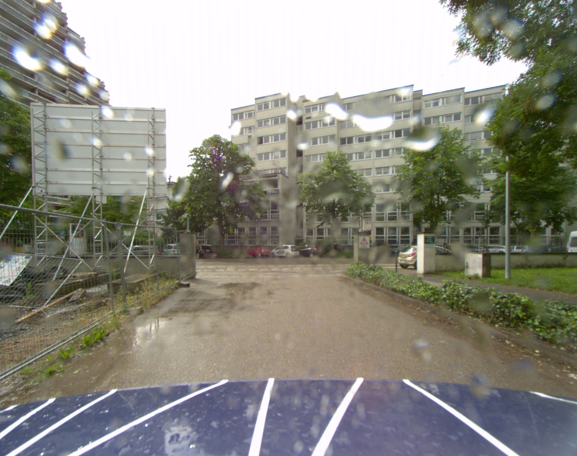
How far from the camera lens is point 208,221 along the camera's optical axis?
34378mm

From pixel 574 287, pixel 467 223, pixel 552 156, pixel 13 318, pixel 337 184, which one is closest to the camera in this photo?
pixel 13 318

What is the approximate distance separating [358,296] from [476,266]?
5.46 metres

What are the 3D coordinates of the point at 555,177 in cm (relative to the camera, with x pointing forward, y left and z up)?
(609, -567, 105)

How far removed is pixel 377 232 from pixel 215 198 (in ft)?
89.0

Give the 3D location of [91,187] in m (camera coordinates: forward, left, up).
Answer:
(9.34, 7.29, 1.49)

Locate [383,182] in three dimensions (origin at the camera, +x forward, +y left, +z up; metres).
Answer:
(43.03, -14.73, 6.97)

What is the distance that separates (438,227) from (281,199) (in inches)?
951

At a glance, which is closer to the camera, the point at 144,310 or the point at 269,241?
the point at 144,310

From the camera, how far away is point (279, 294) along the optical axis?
8.04m

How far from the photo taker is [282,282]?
10.4 meters

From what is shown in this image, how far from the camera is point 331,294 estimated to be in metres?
7.94

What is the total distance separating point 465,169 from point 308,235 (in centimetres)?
2254

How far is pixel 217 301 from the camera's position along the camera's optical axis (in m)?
7.15

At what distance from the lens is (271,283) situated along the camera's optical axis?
10412 mm

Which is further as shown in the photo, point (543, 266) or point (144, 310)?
point (543, 266)

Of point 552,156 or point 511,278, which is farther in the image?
point 511,278

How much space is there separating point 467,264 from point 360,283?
4.55 meters

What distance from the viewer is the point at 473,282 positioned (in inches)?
391

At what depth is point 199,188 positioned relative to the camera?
92.8 feet

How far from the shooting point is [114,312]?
19.5 ft

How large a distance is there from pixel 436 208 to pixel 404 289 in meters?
34.4

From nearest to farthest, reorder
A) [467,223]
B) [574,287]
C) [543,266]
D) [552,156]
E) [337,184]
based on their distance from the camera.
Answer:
[552,156]
[574,287]
[543,266]
[337,184]
[467,223]
